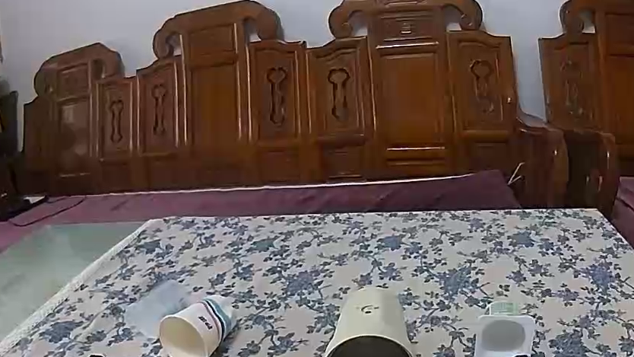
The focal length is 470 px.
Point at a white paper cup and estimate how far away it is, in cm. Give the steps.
Pixel: (190, 335)
Opposite edges: (187, 307), (211, 354)
Apparent span = √((211 − 187)² + (354 − 307)²) = 53 px
Real span ≈ 6.2 cm
Distance = focal length × real span ÷ apparent span = 470 × 6.2 ÷ 53 = 55.0 cm
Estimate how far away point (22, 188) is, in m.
1.966
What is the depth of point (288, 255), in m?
0.808
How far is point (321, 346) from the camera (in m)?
0.553
